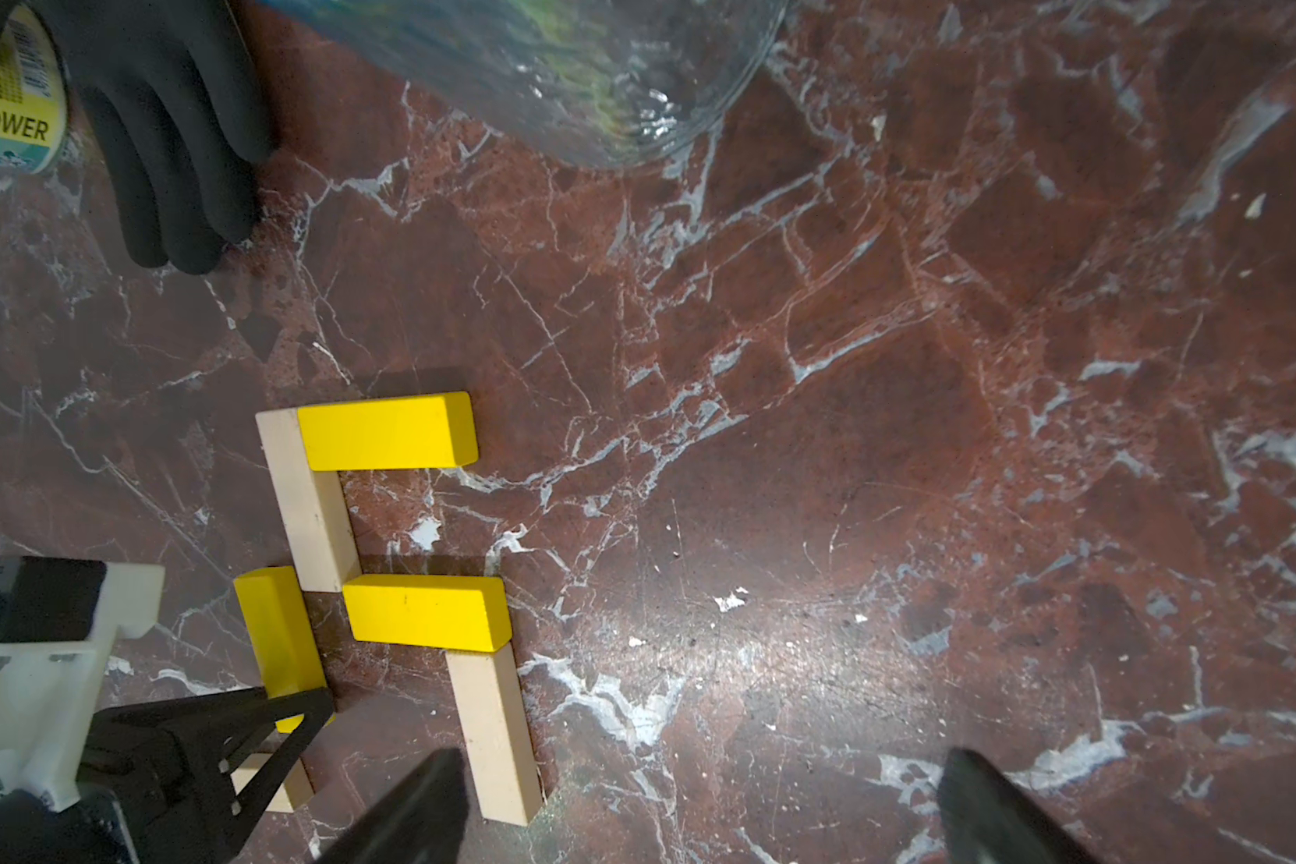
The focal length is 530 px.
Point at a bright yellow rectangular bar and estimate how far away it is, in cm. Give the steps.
Position in the image: (272, 606)
Opposite edges: (262, 568), (296, 691)
Apparent size = sqrt((296 - 262)^2 + (691 - 568)^2) = 128 px
Real size: about 6.9 cm
Depth = focal length * real size / apparent size = 530 * 6.9 / 128 = 28.6 cm
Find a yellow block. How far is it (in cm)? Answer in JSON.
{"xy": [412, 430], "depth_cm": 23.3}
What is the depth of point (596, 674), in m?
0.250
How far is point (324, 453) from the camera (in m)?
0.254
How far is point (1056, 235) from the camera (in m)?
0.158
